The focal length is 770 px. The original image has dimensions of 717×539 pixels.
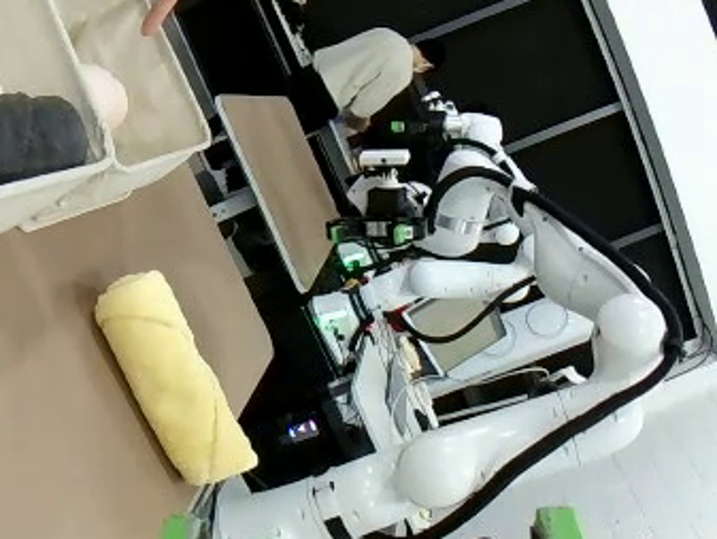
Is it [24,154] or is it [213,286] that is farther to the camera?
[213,286]

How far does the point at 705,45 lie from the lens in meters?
3.83

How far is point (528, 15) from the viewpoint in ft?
13.27

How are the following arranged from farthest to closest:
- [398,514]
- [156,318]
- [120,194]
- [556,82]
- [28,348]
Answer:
[556,82], [398,514], [120,194], [156,318], [28,348]

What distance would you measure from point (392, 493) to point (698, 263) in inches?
145.35

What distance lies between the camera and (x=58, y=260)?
687 millimetres

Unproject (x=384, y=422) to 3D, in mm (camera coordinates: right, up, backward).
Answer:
(77, -459, -2291)

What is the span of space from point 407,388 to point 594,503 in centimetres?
173.0

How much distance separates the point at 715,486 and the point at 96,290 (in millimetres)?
3475

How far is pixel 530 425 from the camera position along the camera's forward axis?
39.52 inches

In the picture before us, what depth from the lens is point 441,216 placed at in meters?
1.26

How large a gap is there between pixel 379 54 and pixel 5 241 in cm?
313.1

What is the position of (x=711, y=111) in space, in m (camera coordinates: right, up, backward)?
(1.944, 0.900, -3.926)

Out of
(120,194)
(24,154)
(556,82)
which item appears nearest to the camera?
(24,154)

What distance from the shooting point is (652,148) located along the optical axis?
408.8 cm

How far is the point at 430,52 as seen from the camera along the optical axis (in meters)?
4.08

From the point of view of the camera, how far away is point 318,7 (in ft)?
13.30

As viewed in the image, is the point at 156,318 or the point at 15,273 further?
the point at 156,318

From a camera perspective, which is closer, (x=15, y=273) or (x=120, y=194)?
(x=15, y=273)

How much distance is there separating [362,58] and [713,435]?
2.65 m

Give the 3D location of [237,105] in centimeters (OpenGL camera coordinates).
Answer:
(-32.2, 44.0, -201.9)

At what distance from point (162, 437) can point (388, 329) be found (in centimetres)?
191.0

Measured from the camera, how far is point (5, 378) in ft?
1.77
